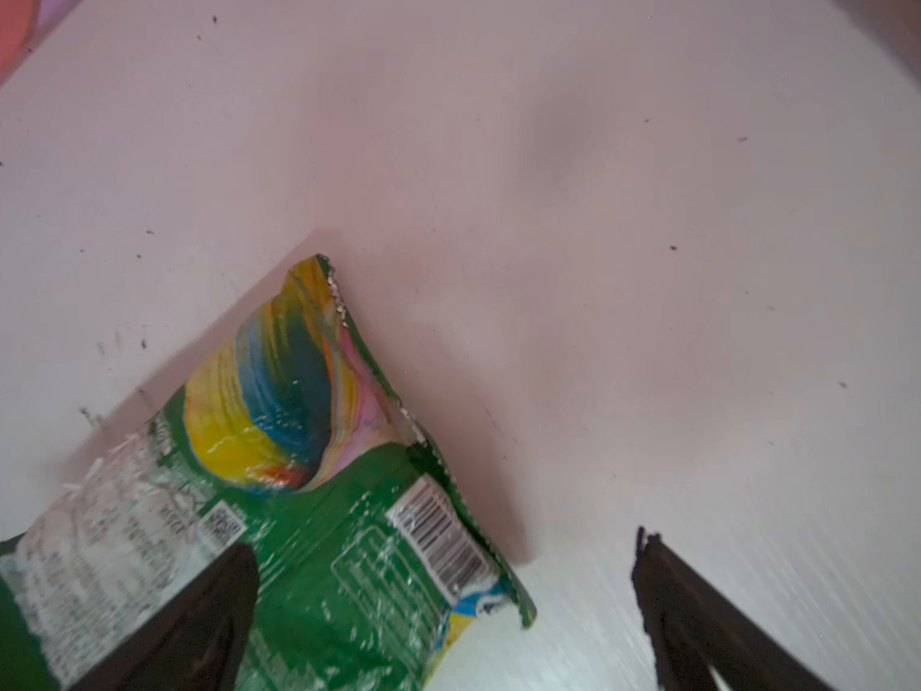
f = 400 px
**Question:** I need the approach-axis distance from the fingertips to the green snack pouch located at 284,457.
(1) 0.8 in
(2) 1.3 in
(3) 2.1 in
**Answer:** 2

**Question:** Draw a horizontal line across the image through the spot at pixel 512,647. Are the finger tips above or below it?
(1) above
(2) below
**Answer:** 1

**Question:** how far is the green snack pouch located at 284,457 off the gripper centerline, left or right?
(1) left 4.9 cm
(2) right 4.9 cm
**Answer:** 1

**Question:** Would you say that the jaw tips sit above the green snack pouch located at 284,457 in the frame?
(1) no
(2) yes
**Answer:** 1

